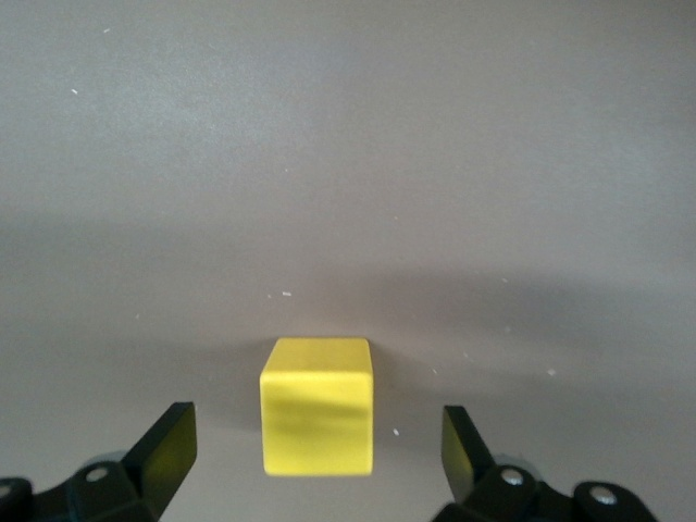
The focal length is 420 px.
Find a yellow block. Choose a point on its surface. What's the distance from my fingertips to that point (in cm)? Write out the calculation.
Where the fingertips would meet: pixel (323, 415), depth ≈ 16.4 cm
Yellow block: pixel (317, 418), depth ≈ 18.7 cm
Ahead = object depth - fingertip depth = 18.7 - 16.4 = 2.3 cm
Right of the fingertips ≈ -0.4 cm
Down from the fingertips ≈ 1.0 cm
Total distance = √(ahead² + right² + down²) = √(2.3² + (-0.4)² + 1.0²) = 2.5 cm
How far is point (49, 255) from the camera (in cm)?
22.7
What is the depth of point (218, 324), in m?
0.232
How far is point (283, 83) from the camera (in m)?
0.210
